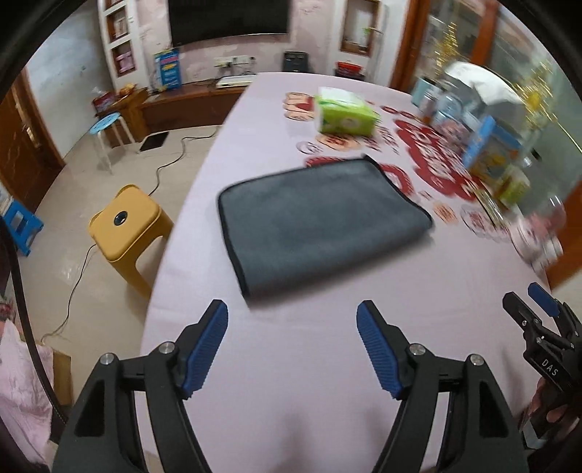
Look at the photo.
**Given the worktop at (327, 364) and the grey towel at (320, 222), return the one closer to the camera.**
The worktop

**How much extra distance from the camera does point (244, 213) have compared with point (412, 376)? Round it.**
24 cm

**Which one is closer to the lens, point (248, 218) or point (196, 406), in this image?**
Point (196, 406)

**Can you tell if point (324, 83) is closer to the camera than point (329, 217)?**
No

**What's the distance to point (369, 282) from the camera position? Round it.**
27 cm

